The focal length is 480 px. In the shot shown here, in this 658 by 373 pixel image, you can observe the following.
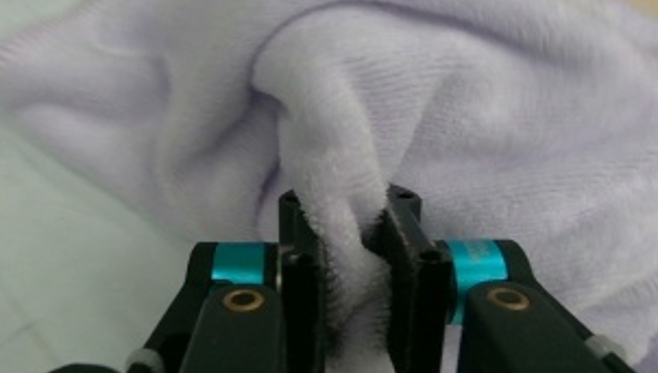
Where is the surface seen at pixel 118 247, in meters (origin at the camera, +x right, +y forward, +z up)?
(-0.061, 0.133, -0.018)

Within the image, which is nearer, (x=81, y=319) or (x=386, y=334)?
(x=386, y=334)

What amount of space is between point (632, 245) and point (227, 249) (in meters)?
0.090

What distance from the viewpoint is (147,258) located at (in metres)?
0.134

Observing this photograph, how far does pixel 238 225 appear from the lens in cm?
11.7

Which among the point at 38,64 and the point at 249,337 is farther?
the point at 38,64

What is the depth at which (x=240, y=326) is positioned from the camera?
0.063 metres

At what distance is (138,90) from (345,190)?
0.289 feet

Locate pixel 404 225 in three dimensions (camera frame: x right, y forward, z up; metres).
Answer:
(0.014, 0.088, -0.007)

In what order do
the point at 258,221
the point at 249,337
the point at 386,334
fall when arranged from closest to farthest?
the point at 249,337, the point at 386,334, the point at 258,221

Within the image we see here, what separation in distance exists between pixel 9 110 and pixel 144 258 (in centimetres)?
6.4

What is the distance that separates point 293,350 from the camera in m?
0.080

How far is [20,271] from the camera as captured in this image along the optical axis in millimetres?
125

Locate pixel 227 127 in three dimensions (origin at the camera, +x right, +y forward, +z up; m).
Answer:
(-0.026, 0.118, 0.015)

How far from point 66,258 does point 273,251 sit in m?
0.079

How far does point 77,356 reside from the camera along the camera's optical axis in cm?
11.9

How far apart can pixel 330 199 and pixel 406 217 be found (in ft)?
0.049

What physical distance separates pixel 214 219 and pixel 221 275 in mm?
40

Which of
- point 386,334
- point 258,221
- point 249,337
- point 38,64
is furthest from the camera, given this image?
point 38,64

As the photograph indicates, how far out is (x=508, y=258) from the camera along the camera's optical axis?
84 mm

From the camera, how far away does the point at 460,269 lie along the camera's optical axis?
8.1 cm

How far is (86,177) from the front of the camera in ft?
0.462

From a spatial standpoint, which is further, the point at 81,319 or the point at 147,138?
the point at 147,138
